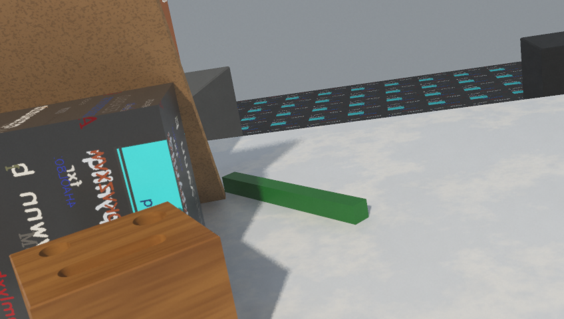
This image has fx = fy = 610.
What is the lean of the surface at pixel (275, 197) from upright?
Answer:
0°.
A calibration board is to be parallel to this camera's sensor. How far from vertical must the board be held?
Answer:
17°.
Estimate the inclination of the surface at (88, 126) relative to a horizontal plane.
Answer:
90°.
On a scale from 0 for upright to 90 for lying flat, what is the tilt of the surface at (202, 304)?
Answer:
0°.
